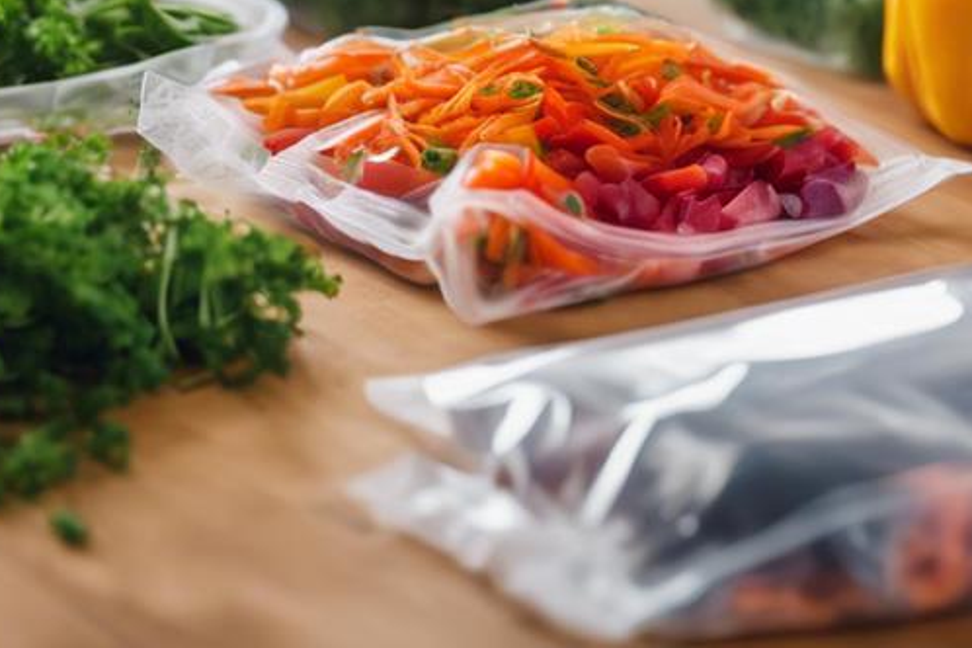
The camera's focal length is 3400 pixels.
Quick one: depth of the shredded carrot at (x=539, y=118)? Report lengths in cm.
119.0

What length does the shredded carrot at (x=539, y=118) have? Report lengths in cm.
23.3

